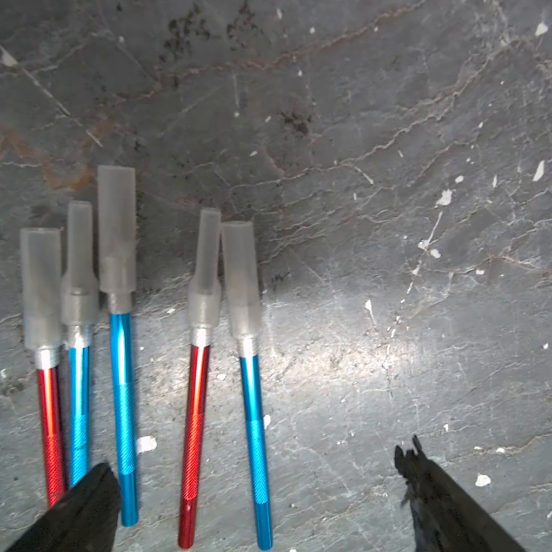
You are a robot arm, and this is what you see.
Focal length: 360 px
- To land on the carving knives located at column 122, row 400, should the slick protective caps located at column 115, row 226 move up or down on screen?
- down
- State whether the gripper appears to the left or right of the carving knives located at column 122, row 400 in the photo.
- right
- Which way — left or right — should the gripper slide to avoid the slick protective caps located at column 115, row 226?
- right
